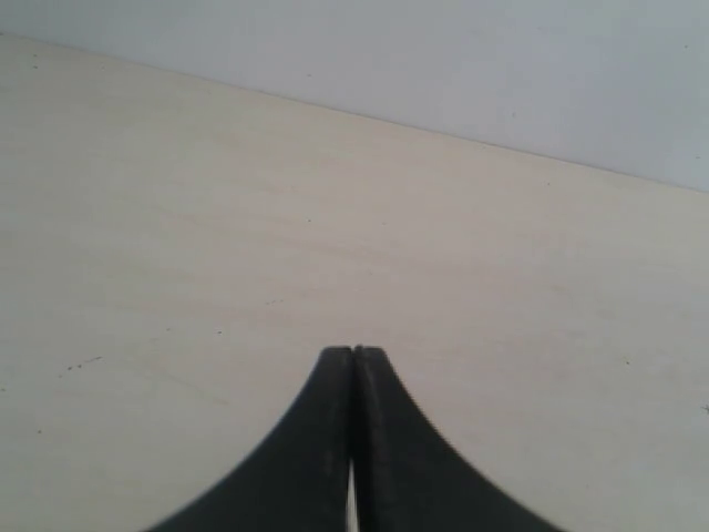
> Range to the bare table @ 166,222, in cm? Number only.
42.4
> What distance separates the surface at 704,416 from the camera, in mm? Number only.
383
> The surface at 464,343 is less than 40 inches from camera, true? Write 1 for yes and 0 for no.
1
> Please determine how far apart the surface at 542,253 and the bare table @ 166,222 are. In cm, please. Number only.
33.1
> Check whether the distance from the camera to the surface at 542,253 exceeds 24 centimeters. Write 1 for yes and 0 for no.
1
